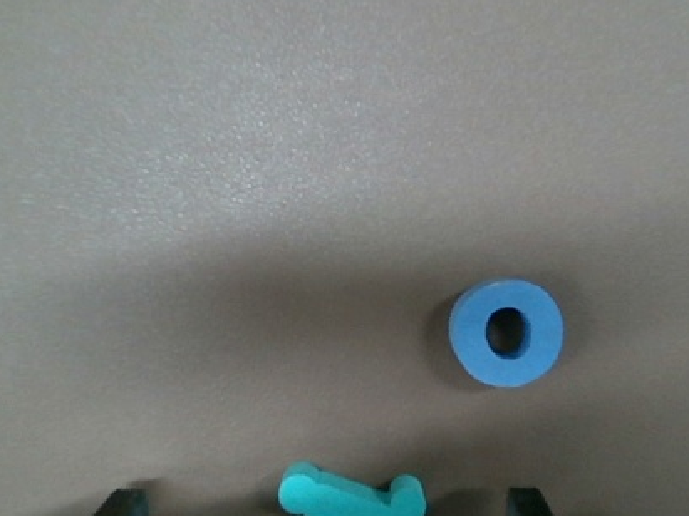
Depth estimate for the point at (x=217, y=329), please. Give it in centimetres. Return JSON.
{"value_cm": 15.0}
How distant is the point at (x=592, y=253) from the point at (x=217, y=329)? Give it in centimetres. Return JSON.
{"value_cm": 8.9}
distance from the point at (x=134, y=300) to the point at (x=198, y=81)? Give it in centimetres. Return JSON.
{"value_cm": 5.2}
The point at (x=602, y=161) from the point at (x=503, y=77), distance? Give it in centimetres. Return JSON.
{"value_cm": 3.0}
